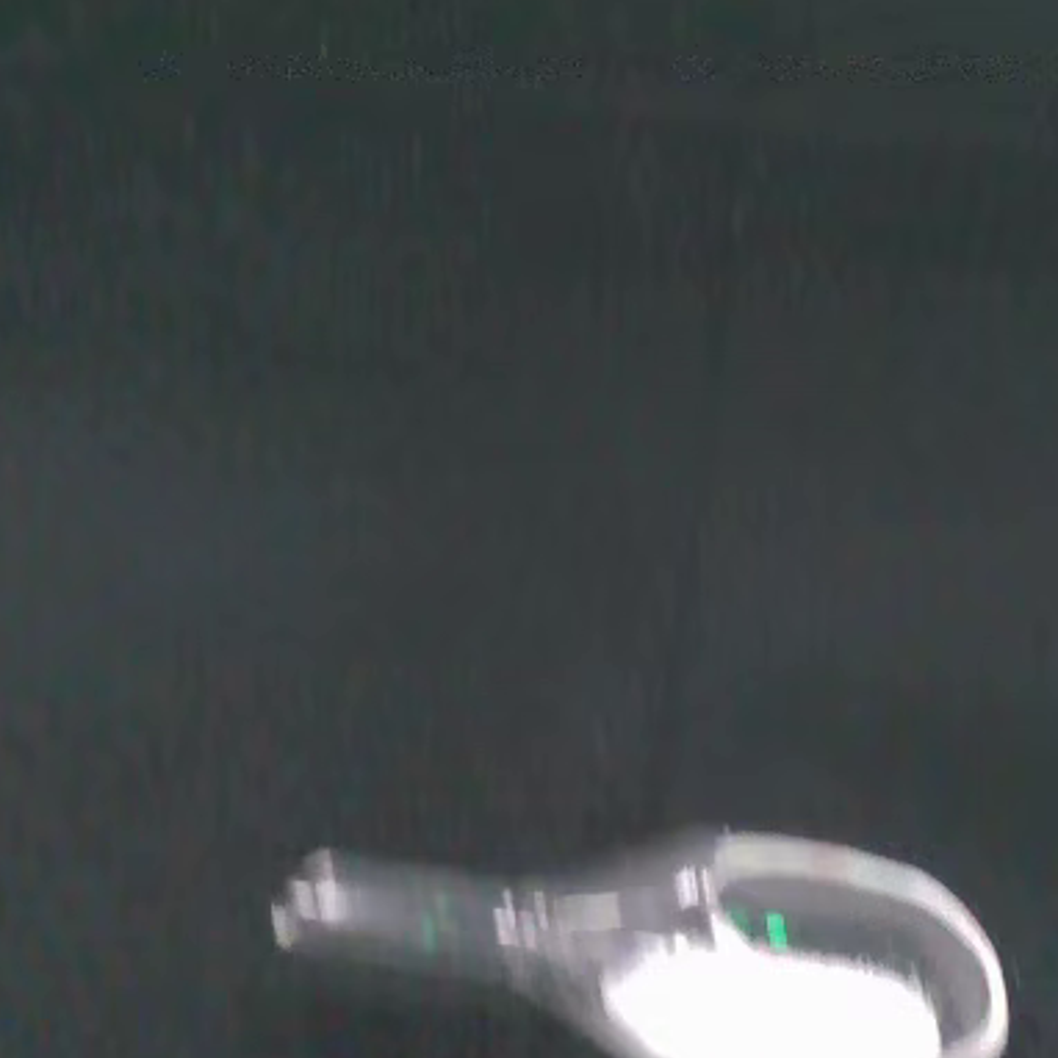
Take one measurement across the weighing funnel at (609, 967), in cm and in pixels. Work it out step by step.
Actual span ≈ 10.0 cm
Endpoints: (364, 967), (1001, 967)
Span in the image = 1001 - 364 = 637 px
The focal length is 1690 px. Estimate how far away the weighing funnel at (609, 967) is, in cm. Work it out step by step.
Distance = focal length × actual span / span in the image = 1690 × 10.0 / 637 = 26.5 cm
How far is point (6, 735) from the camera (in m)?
0.305
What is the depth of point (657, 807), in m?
0.299
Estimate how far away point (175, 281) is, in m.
0.447
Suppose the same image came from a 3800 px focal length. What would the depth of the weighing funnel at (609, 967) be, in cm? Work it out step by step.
Distance = focal length × actual span / span in the image = 3800 × 10.0 / 637 = 59.7 cm
